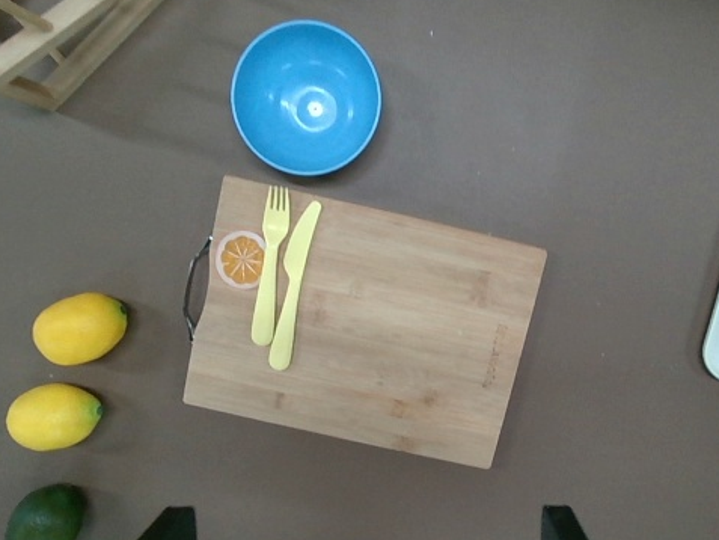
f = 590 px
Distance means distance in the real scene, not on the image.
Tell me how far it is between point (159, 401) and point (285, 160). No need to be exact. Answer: 0.29 m
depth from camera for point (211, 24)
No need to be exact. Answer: 0.59 m
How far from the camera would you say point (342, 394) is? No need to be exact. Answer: 0.60 m
